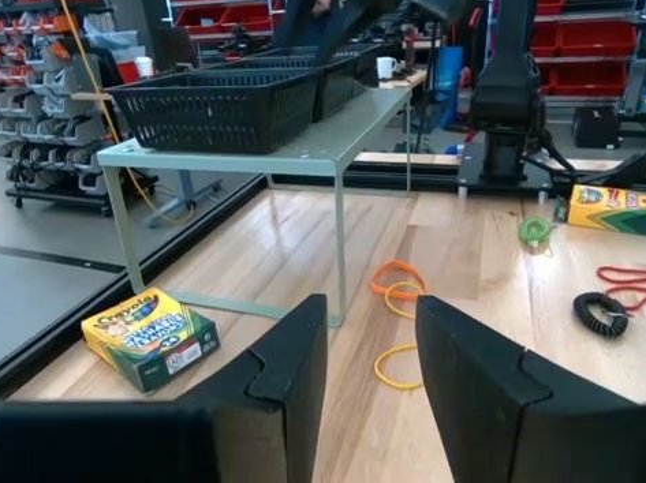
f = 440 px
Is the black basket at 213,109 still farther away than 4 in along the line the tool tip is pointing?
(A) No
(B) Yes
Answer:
(B)
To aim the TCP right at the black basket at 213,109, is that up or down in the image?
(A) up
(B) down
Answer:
(A)
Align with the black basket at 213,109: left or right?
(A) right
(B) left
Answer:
(B)
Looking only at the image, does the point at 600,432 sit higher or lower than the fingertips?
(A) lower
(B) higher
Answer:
(A)
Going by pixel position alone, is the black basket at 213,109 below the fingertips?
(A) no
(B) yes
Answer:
(A)
